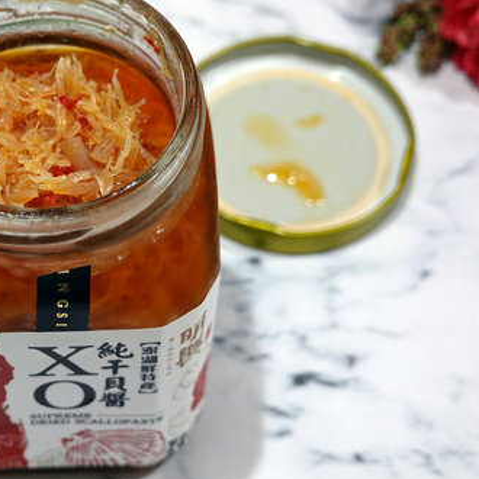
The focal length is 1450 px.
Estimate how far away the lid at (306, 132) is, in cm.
41.2
